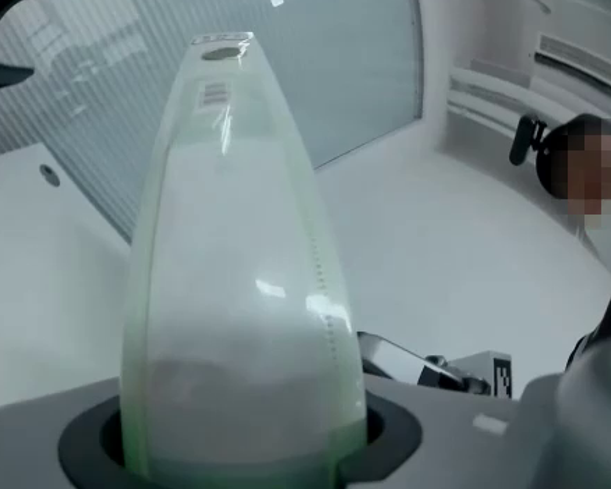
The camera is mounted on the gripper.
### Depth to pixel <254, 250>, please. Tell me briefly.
Measured from the camera, pixel <254, 250> is 64 millimetres away.

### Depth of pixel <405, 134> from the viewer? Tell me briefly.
The camera is separated from pixel <405, 134> by 1144 millimetres.

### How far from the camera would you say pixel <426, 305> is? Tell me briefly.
In this image, the depth of pixel <426, 305> is roughly 795 millimetres.

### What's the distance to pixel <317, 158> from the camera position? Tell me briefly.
The depth of pixel <317, 158> is 881 millimetres.

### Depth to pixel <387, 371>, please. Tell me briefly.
From the viewpoint of this photo, pixel <387, 371> is 148 millimetres away.

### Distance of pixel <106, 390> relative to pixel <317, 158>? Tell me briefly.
The distance from pixel <317, 158> to pixel <106, 390> is 944 millimetres.

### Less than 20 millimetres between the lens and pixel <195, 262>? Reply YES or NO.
NO

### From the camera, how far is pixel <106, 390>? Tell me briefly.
Pixel <106, 390> has a depth from the camera of 42 millimetres.

